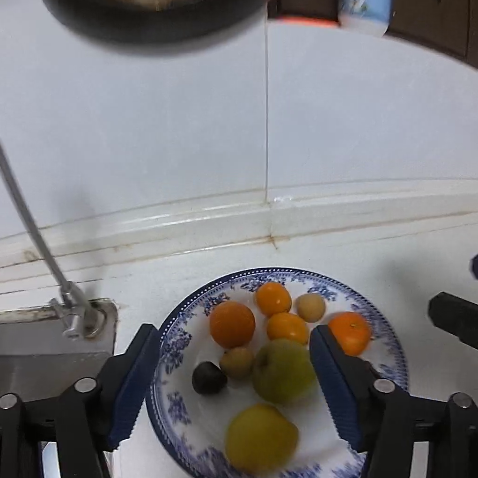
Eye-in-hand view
The curved faucet at [3, 172] has a depth from the camera of 15.0 cm.
The width across the dark plum at [208, 378] works out to 2.6 cm.
Of the yellow-green apple at [284, 373] and the steel sink at [3, 359], the one nearer the lens is the yellow-green apple.
